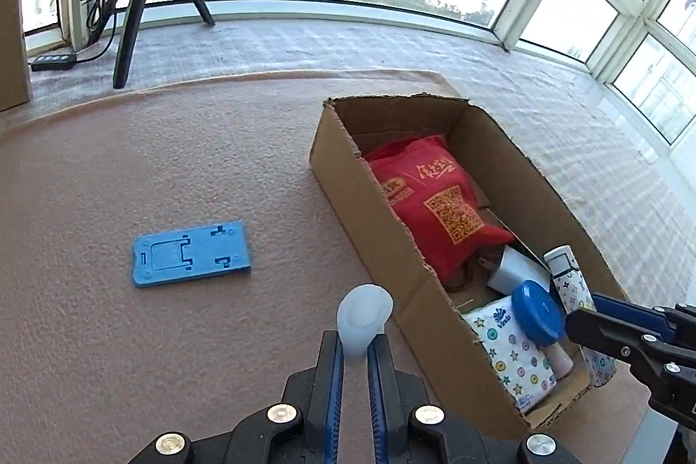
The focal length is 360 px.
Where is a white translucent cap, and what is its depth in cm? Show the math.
Location: (363, 311)
Edges: (337, 312), (384, 330)
Span in the image = sqrt((384 - 337)^2 + (330 - 312)^2) = 50 px
Physical span ≈ 1.7 cm
Depth = focal length * physical span / span in the image = 360 * 1.7 / 50 = 12.2 cm
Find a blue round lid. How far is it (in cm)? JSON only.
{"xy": [537, 314], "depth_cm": 21.6}
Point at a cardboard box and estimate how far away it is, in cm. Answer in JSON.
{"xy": [518, 197], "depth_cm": 31.2}
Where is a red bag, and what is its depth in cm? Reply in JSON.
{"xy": [426, 186], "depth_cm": 24.4}
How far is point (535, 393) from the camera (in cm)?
19.7
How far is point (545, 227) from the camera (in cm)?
29.5
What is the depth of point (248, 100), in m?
0.330
